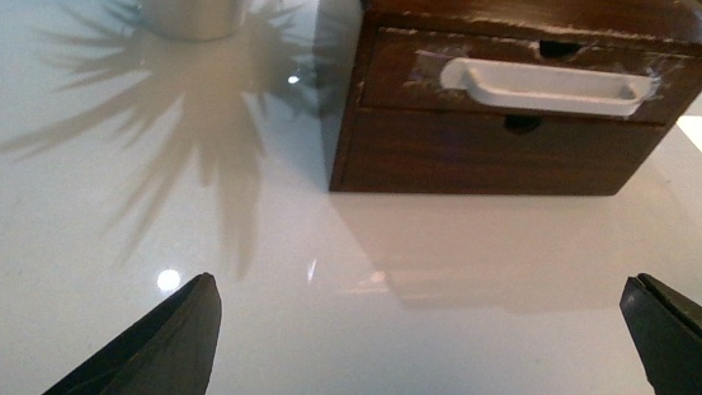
how far to the drawer at (434, 153) from the fingertips
Answer in a sentence. The distance separating the drawer at (434, 153) from the fingertips is 0.392 m.
